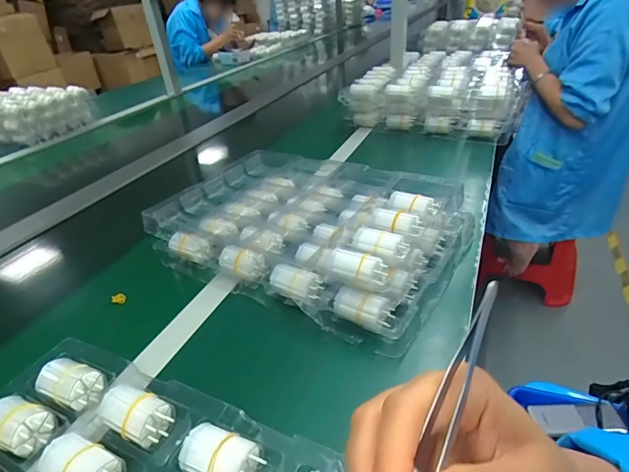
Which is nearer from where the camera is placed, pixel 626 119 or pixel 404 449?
pixel 404 449

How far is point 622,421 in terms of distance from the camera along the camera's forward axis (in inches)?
22.88

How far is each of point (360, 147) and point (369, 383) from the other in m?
0.72

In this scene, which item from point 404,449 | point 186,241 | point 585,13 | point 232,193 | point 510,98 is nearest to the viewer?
point 404,449

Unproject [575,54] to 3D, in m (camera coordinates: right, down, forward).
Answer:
(0.698, -0.485, 1.070)

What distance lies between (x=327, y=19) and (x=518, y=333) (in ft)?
6.79

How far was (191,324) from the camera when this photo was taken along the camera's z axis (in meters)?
0.48

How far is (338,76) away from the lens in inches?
101.23

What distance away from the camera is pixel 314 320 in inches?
17.64

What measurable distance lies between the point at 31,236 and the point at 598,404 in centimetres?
128.8

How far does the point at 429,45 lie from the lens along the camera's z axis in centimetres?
181.7

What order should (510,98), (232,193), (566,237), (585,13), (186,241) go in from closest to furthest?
1. (186,241)
2. (232,193)
3. (510,98)
4. (585,13)
5. (566,237)

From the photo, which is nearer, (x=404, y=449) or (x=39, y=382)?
(x=404, y=449)

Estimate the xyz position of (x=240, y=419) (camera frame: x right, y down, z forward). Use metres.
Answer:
(-0.063, 0.155, 0.339)

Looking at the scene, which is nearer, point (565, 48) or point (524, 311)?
point (565, 48)

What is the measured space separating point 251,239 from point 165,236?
124 mm

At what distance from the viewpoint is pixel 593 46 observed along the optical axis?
1056mm

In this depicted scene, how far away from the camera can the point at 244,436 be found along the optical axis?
32.8 cm

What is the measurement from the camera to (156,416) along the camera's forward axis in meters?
0.34

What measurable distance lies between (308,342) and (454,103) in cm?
68.2

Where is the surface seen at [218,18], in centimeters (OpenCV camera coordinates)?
(-49.8, -113.0, 208.0)

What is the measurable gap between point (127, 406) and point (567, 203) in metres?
1.28

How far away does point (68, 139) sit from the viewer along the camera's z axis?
1.12 m
